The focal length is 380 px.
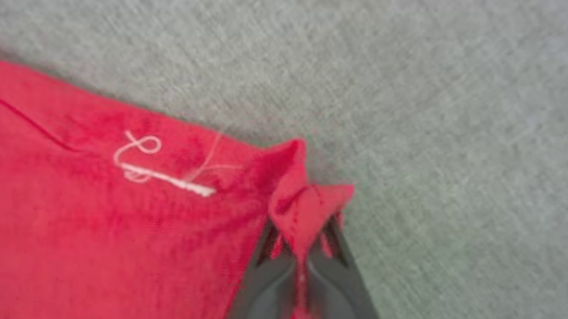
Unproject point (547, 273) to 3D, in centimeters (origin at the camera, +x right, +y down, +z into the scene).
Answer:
(8.3, 3.6, 11.4)

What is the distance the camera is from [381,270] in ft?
0.37

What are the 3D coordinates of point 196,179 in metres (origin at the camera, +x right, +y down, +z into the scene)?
(-0.024, 0.006, 0.104)

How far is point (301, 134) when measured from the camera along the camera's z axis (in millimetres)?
107

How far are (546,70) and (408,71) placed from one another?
0.04 m

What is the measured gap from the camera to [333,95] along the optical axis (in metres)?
0.11

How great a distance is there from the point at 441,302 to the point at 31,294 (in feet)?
0.41

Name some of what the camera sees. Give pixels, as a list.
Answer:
- loose white thread (144,174)

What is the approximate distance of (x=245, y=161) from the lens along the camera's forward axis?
10.3 cm

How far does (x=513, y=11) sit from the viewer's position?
0.344ft

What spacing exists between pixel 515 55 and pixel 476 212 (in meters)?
0.04

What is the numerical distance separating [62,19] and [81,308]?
0.08 m

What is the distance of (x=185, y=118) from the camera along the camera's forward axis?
0.351 ft

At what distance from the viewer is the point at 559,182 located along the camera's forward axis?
0.361ft

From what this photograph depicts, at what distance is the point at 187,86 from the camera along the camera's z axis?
0.347 feet
